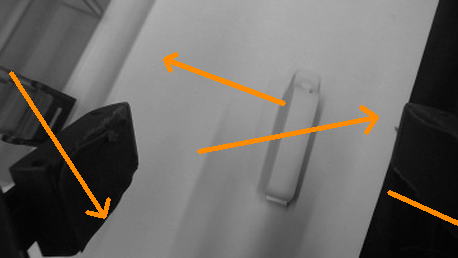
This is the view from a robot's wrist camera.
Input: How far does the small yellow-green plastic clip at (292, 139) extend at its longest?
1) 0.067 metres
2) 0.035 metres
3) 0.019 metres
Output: 1) 0.067 metres
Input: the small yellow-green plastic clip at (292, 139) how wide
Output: 0.014 metres
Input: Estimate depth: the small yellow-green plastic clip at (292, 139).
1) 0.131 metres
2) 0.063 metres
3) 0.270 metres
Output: 1) 0.131 metres
